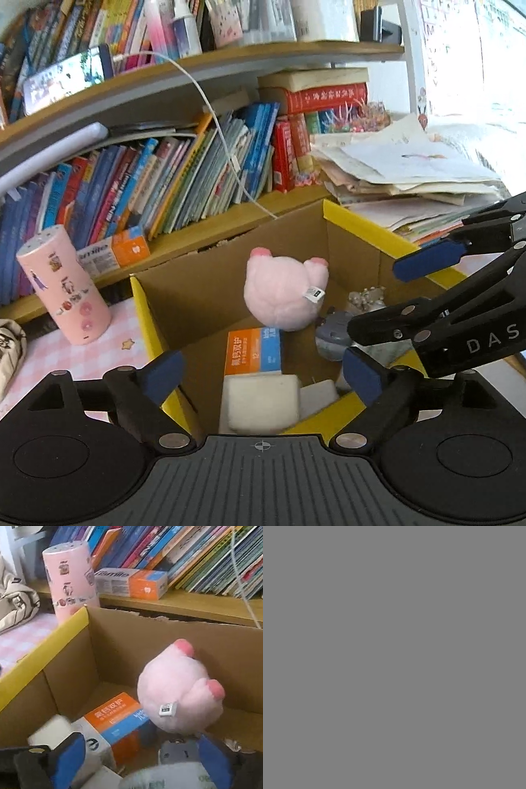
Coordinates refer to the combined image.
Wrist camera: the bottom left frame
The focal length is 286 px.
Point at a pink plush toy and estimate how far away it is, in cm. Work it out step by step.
Position in the image: (181, 691)
Endpoints: (148, 717), (207, 673)
Apparent size = sqrt((207 - 148)**2 + (717 - 673)**2) = 74 px
Real size ~ 6.8 cm
Distance = focal length * real size / apparent size = 286 * 6.8 / 74 = 26.3 cm
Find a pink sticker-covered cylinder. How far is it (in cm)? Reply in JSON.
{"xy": [72, 581], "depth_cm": 44.5}
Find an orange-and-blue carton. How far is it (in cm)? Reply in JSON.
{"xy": [120, 718], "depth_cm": 29.0}
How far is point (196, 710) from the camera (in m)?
0.236
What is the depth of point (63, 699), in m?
0.327
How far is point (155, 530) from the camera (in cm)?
47.8
